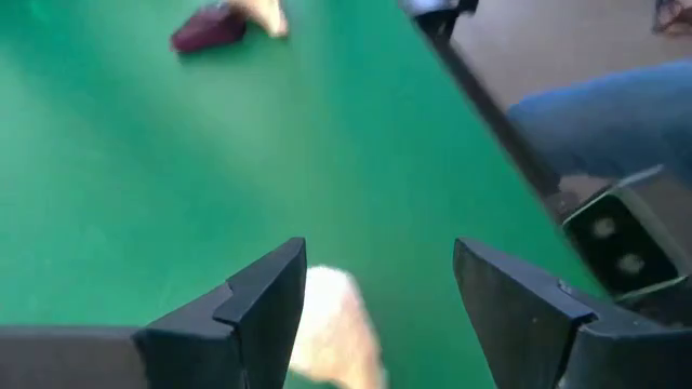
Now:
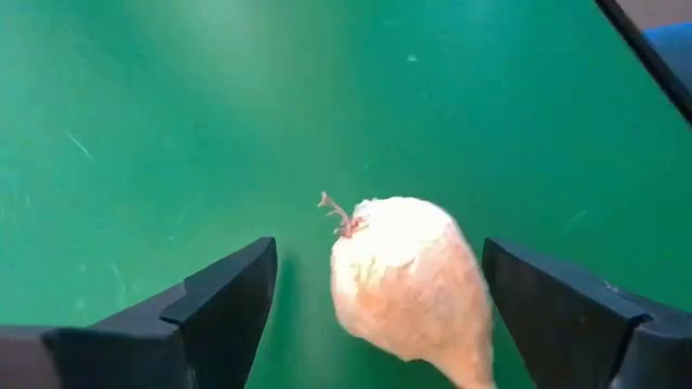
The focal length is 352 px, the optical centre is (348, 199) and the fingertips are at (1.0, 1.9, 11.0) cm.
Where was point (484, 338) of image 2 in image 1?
[372, 363]
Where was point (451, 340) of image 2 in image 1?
[343, 367]
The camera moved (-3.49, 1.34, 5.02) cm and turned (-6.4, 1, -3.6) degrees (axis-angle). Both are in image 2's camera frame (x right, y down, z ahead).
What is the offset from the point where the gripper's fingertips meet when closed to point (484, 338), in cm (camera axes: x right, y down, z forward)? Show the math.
Same point in image 1: (372, 363)
Lens distortion: small
With the camera's turn undone = (372, 363) rotated by (6.4, -1, 3.6) degrees = (356, 318)
Disparity in x = 356 - 484 = -128 px
Pixels from centre = 356 - 348 = 8 px
Depth = (focal length × move right - pixels from centre × move ahead) / disparity = (352 × (-3.49) - 8 × 5.02) / (-128) = (-1228.48 - 40.16) / (-128) = -1268.64 / (-128) = 9.9 cm
Right of the camera = (x - centre x) × depth / focal length = (484 - 348) × 9.9 / 352 = 3.8 cm
Down from the camera = (y - centre y) × depth / focal length = (338 - 199) × 9.9 / 352 = 3.9 cm
Offset = (right, down, depth) - fingertips = (3.8, 3.9, 9.9) - (1.0, 1.9, 11.0) = (2.8, 2.0, -1.1) cm
If I closed now, would that point be between the fingertips? maybe
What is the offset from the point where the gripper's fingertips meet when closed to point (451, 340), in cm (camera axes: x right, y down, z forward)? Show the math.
Same point in image 1: (343, 367)
Lens distortion: small
With the camera's turn undone = (343, 367) rotated by (6.4, -1, 3.6) degrees = (328, 320)
Disparity in x = 328 - 451 = -123 px
Pixels from centre = 328 - 348 = -20 px
Depth = (focal length × move right - pixels from centre × move ahead) / disparity = (352 × (-3.49) - (-20) × 5.02) / (-123) = (-1228.48 - (-100.4)) / (-123) = -1128.08 / (-123) = 9.2 cm
Right of the camera = (x - centre x) × depth / focal length = (451 - 348) × 9.2 / 352 = 2.7 cm
Down from the camera = (y - centre y) × depth / focal length = (340 - 199) × 9.2 / 352 = 3.7 cm
Offset = (right, down, depth) - fingertips = (2.7, 3.7, 9.2) - (1.0, 1.9, 11.0) = (1.7, 1.8, -1.8) cm
If I closed now, would that point be between the fingertips? maybe
